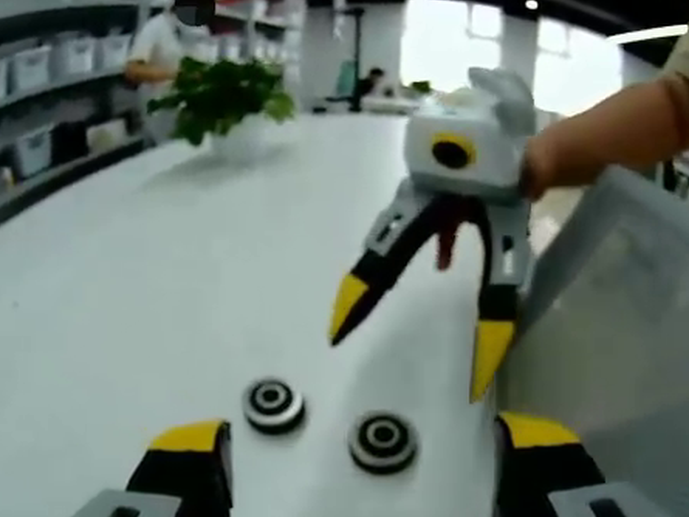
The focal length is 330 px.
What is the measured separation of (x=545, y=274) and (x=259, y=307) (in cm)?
28.3

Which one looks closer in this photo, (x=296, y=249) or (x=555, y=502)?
(x=555, y=502)

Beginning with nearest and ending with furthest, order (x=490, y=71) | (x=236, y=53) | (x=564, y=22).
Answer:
(x=490, y=71), (x=236, y=53), (x=564, y=22)

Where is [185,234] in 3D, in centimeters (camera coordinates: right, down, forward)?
(-24.0, -3.7, 45.4)

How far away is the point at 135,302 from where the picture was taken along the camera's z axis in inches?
12.38

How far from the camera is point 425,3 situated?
3816 mm

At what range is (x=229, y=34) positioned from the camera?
2.684 meters

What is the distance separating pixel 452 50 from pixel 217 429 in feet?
17.535

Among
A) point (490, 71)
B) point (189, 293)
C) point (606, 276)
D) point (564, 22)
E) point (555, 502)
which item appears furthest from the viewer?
point (564, 22)

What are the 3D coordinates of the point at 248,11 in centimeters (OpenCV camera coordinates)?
(-101.9, -257.2, 261.7)

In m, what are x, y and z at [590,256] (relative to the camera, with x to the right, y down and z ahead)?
(0.214, -0.004, 0.230)

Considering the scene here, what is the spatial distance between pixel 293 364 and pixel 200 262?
209 mm

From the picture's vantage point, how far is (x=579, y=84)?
3564 mm

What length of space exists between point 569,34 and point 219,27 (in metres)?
4.821

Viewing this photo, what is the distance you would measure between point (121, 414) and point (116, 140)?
2522 mm

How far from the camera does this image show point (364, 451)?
174mm

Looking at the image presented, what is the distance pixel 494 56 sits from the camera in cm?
389.1

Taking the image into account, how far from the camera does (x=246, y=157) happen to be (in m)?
0.796

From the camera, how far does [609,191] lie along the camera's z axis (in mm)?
213

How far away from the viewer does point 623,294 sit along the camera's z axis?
18.4cm

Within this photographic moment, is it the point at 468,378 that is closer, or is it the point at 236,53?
the point at 468,378

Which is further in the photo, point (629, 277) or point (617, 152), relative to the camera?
point (617, 152)

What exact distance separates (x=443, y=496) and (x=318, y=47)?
5361 mm
